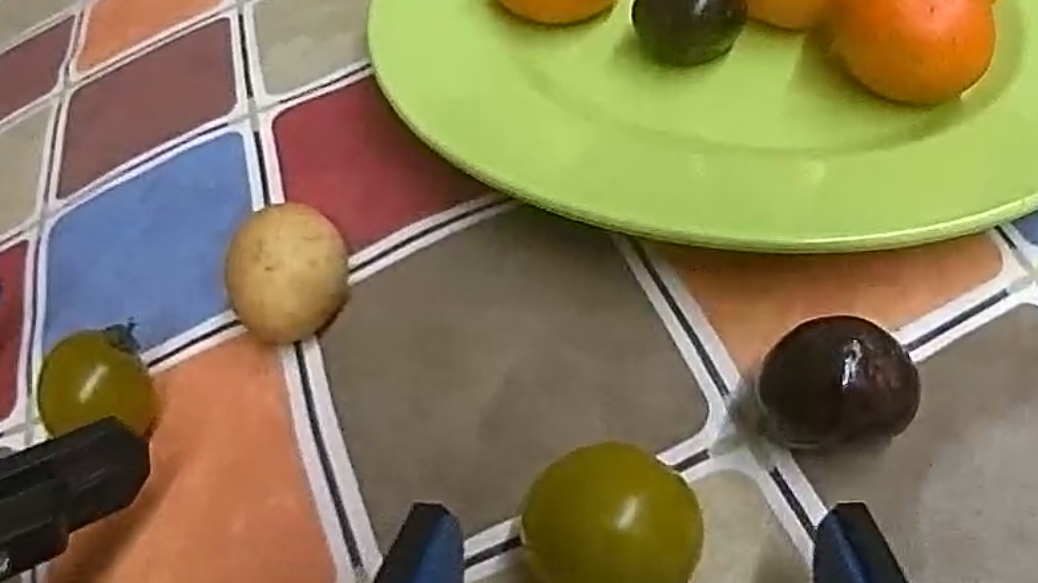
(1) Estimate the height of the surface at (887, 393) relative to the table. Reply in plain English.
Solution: Its height is 1.8 cm.
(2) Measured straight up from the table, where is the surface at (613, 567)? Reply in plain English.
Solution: It's 1.9 cm up.
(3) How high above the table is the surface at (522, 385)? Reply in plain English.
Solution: It's 0.0 cm up.
